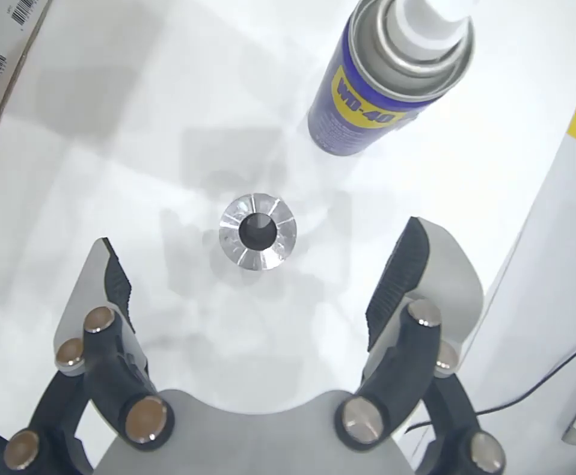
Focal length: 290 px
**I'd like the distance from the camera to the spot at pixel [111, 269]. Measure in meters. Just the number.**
0.096

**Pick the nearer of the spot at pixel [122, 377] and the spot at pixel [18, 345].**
spot at pixel [122, 377]

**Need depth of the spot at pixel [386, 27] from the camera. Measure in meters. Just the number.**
0.084

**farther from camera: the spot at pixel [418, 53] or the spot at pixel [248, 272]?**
spot at pixel [248, 272]

